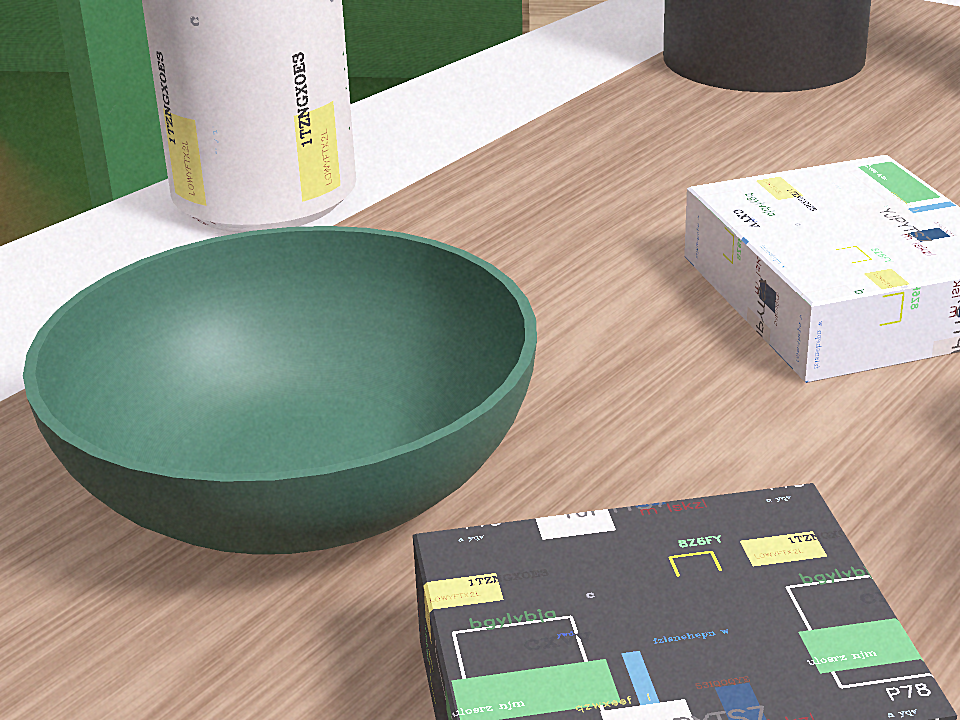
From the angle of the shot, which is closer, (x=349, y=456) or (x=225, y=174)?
(x=349, y=456)

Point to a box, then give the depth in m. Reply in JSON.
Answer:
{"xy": [834, 263], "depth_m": 0.456}

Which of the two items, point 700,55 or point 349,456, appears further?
point 700,55

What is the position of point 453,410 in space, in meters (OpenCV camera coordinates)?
(-0.007, 0.014, 0.423)

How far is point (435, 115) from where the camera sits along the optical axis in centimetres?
64.1

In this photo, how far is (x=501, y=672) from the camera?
0.301 m

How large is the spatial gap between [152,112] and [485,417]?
60.37 inches

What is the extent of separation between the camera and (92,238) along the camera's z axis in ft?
1.806

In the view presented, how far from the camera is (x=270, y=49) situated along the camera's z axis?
512mm

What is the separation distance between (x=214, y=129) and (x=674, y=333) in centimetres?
17.1

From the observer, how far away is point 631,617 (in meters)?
0.313

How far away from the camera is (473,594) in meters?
0.321

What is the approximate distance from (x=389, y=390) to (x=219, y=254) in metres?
0.062

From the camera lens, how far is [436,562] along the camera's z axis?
1.086ft

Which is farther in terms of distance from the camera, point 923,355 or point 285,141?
point 285,141

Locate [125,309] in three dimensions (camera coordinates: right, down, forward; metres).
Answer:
(-0.098, -0.014, 0.430)

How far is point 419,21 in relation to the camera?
129.99 inches

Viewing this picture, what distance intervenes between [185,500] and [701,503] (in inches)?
4.51
